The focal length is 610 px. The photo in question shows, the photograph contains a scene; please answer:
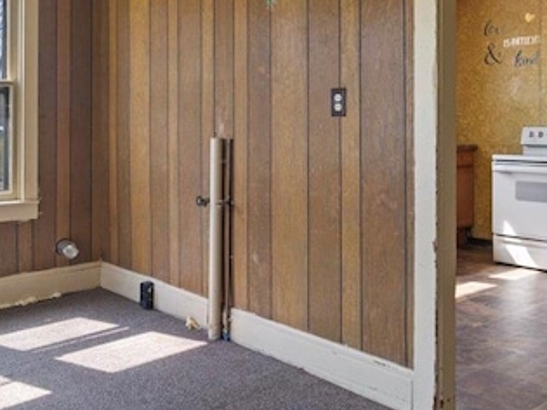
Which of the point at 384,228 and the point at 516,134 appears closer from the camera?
the point at 384,228

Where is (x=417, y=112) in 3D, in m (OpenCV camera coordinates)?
(0.53, -0.36, 2.40)

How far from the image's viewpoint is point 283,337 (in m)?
3.00

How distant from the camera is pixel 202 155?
3.37 metres

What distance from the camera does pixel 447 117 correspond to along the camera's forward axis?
237cm

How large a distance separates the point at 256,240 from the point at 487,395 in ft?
3.88

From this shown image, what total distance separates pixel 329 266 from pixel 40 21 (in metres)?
2.40

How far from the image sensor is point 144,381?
8.90ft

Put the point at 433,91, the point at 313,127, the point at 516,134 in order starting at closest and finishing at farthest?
the point at 433,91 < the point at 313,127 < the point at 516,134

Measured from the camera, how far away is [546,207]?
5103 millimetres

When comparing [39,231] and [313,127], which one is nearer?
[313,127]

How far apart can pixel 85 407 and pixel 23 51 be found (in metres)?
2.27

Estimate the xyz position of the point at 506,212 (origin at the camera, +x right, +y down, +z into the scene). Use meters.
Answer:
(1.85, 0.04, 5.33)

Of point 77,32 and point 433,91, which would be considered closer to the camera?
point 433,91

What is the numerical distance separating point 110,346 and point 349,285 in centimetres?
126

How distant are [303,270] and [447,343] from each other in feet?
2.33

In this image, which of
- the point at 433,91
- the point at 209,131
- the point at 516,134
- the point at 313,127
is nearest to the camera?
the point at 433,91

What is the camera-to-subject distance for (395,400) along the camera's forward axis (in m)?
2.57

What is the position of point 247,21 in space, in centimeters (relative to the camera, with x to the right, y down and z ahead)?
(-13, -92, 304)

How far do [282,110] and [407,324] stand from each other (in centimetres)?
109

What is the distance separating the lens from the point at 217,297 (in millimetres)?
3236

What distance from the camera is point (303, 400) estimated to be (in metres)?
2.61

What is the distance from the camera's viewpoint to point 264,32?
2.96m
